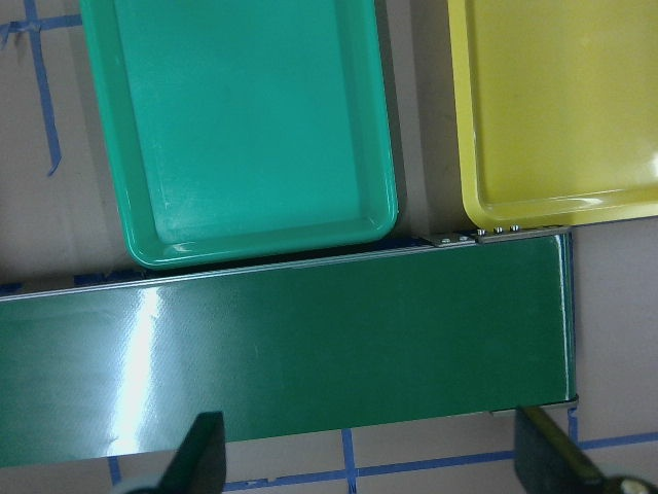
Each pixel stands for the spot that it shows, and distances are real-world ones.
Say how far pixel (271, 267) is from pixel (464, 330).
Approx. 17.2 centimeters
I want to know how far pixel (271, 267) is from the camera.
Approx. 39.9 centimeters
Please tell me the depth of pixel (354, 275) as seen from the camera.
Approx. 39.8 centimeters
